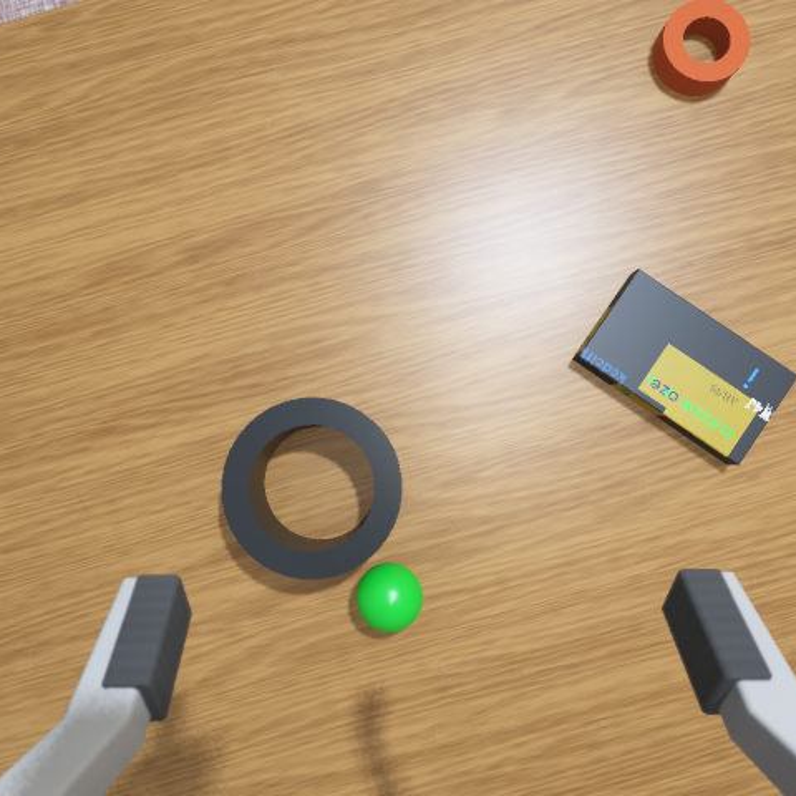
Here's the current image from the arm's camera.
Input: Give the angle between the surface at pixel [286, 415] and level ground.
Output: about 0 degrees
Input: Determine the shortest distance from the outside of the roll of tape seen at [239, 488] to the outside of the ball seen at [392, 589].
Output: about 0.4 in
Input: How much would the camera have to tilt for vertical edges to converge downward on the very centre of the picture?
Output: about 4 degrees
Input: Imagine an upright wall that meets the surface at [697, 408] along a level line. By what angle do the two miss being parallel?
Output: about 90 degrees
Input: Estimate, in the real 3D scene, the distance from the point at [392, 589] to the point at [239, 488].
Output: about 4.4 in
